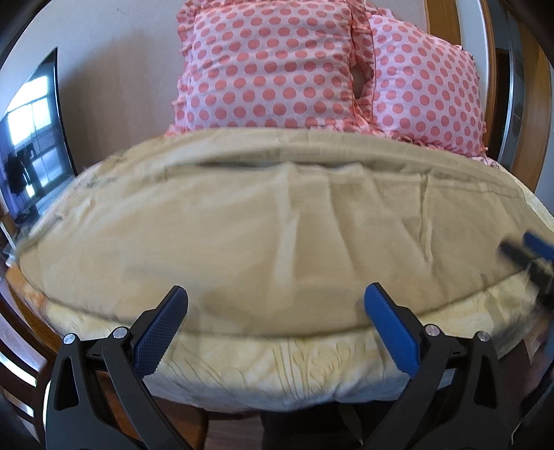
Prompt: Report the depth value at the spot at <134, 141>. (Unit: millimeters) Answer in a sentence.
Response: The depth of the spot at <134, 141> is 587 mm.

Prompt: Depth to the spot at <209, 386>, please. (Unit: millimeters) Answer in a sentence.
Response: The camera is separated from the spot at <209, 386> by 81 mm.

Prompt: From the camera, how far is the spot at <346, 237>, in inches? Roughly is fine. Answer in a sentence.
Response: The spot at <346, 237> is at a depth of 6 in.

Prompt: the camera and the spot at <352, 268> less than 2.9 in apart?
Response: no

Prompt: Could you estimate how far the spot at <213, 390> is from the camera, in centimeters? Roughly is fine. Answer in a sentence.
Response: The spot at <213, 390> has a depth from the camera of 8 cm.

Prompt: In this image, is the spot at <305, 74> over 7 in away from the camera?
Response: yes

